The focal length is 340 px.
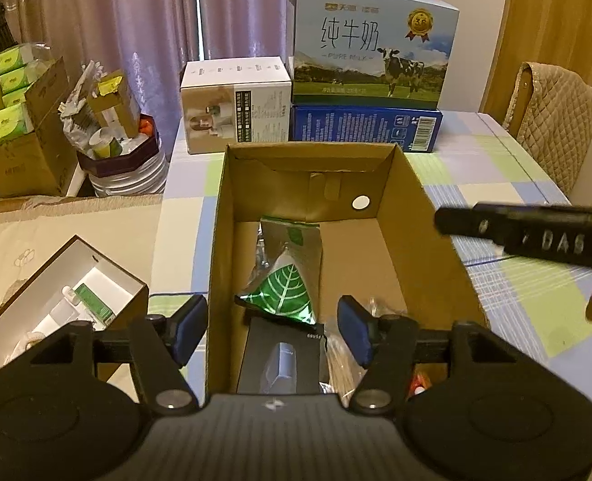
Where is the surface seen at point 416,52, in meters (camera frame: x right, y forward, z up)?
(0.203, 0.468, 0.302)

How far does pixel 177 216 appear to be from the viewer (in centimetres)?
46.8

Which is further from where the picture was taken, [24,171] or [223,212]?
[24,171]

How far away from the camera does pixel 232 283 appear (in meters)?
0.39

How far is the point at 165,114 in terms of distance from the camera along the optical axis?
1.50 metres

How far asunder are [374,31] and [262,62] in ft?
0.70

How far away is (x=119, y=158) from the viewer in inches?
37.20

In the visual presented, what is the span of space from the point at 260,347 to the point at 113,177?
93.3 centimetres

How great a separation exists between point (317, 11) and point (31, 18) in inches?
62.34

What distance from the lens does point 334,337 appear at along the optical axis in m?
0.28

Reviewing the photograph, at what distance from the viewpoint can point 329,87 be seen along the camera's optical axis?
50.7cm

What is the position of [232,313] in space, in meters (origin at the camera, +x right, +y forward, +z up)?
(-0.067, 0.354, -0.078)

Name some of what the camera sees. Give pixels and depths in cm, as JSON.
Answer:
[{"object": "milk carton", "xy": [375, 45], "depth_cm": 45.5}, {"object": "padded chair", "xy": [557, 127], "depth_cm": 74.6}, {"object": "blue box", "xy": [365, 129], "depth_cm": 56.8}, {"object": "white carton", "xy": [238, 108], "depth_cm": 51.8}, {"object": "black box", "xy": [279, 363], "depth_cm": 29.0}, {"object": "open cardboard box", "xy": [411, 204], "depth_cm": 37.0}]

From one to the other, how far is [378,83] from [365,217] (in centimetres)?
22.8

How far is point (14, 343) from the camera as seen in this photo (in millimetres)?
515

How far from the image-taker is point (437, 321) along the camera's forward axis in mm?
314

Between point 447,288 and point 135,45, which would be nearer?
point 447,288

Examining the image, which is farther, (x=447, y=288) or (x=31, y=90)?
(x=31, y=90)
